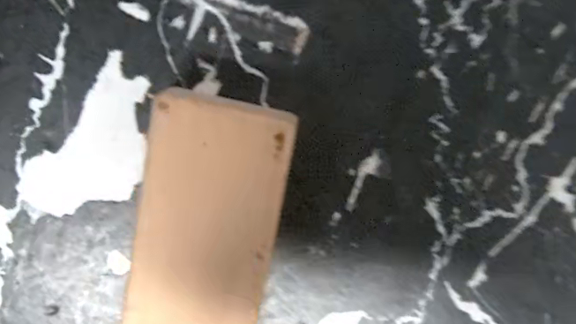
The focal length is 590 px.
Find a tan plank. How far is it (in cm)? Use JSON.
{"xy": [221, 146], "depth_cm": 12.0}
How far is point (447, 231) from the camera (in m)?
0.14
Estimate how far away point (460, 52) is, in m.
0.13
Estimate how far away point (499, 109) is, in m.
0.13
